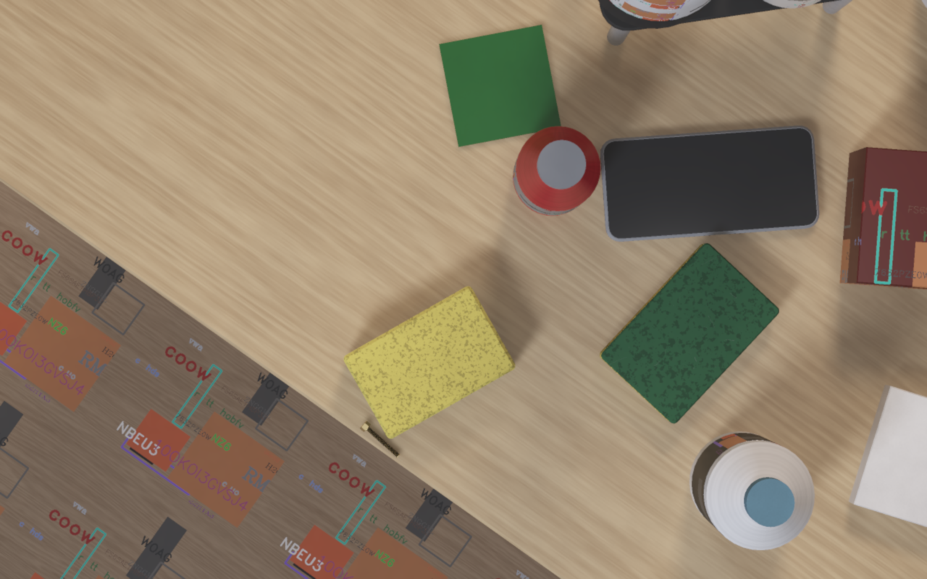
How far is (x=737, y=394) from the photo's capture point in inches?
58.76

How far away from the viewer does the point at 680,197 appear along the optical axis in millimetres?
1484

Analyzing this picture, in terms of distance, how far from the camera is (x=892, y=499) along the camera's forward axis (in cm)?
147.1

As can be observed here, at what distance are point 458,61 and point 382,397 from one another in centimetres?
23.8

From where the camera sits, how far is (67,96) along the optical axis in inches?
58.76

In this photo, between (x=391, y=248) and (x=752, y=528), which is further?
(x=391, y=248)

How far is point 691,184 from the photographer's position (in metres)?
1.484

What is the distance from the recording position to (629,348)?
146.8 centimetres

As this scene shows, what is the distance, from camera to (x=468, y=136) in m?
1.490

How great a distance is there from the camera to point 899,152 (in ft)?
4.683

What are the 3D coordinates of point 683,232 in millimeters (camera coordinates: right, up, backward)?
(151, 39, -1484)

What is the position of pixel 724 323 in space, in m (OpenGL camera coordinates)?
(0.177, -0.023, -1.468)

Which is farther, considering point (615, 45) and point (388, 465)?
point (388, 465)

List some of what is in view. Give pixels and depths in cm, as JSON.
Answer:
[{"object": "phone", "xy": [710, 183], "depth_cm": 148.4}, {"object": "bolt", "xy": [377, 437], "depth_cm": 148.8}]

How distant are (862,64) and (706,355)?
230mm

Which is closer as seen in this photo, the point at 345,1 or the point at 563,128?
the point at 563,128

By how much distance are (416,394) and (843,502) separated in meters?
0.305

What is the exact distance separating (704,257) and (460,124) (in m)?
0.190
